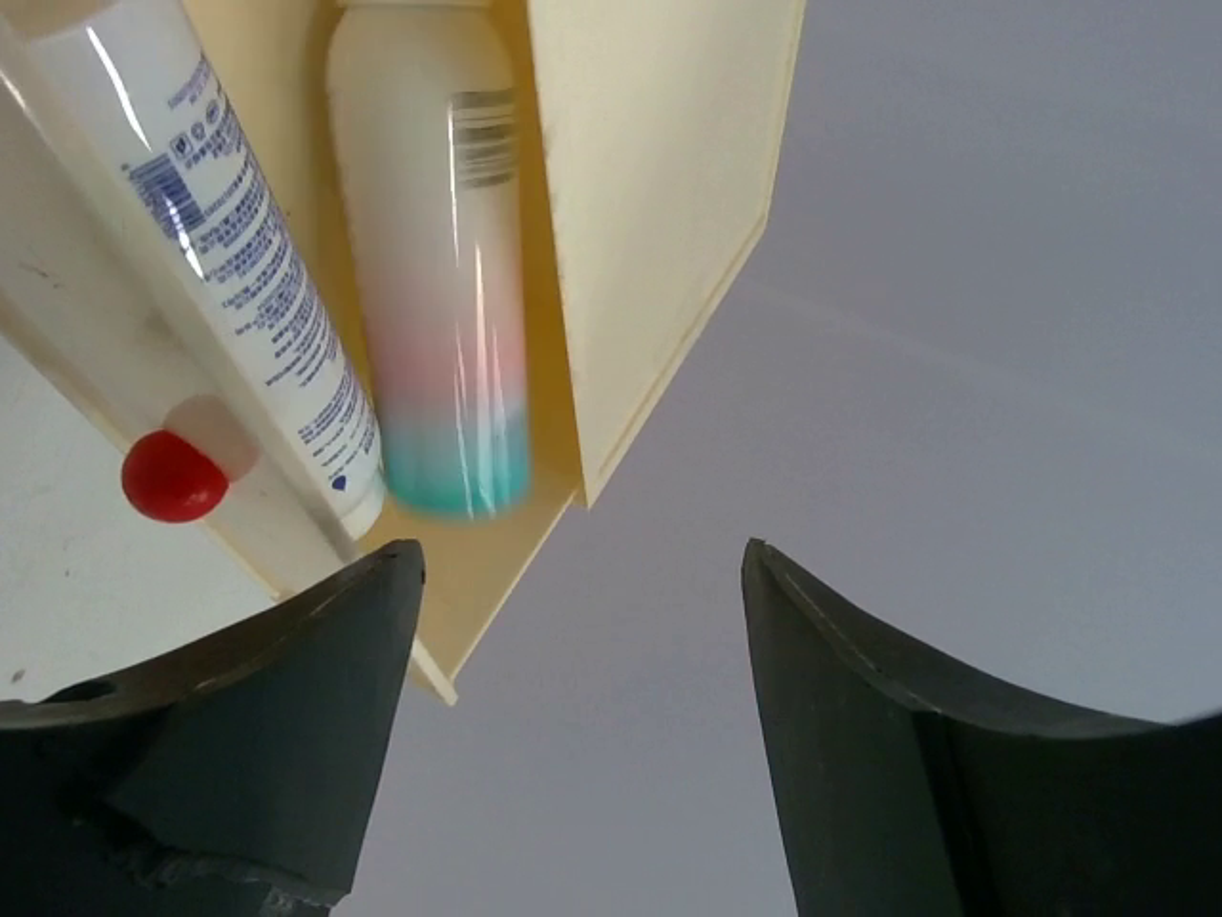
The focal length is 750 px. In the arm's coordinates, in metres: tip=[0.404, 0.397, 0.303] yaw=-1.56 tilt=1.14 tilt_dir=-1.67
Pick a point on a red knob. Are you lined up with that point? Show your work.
Red knob: pixel (172, 482)
Going straight down, the gripper lands at: (314, 438)
Error right in the image ≈ -0.025 m
Error up in the image ≈ 0.010 m, after correcting for the viewing angle (in raw pixels, the point is below the landing spot)
Image right, in the arm's axes = (cos(yaw), sin(yaw)) = (cos(-1.56), sin(-1.56)) = (0.011, -1.000)
Image up, in the arm's axes = (-sin(yaw), cos(yaw)) = (1.000, 0.011)
Move = error right × image right + error up × image up = -0.025 × (0.011, -1.000) + 0.010 × (1.000, 0.011) = (0.010, 0.025) m
New position = tip + move = (0.404, 0.397) + (0.010, 0.025) = (0.414, 0.422) m
Length of the move = √(0.010² + 0.025²) = 0.027 m
Lined up (within 0.02 m)? 0.027 ≥ 0.02, so no
